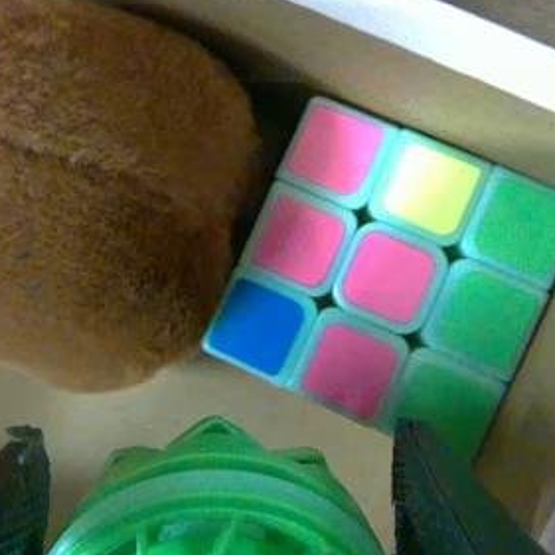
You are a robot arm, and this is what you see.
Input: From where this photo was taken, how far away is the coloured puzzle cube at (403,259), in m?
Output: 0.112 m from the camera.
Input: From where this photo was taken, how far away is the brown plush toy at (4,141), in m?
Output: 0.091 m from the camera.
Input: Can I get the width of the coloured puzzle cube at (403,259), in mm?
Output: I'd say 50 mm.
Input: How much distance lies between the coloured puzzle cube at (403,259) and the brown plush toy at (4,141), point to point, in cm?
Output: About 6.9 cm.
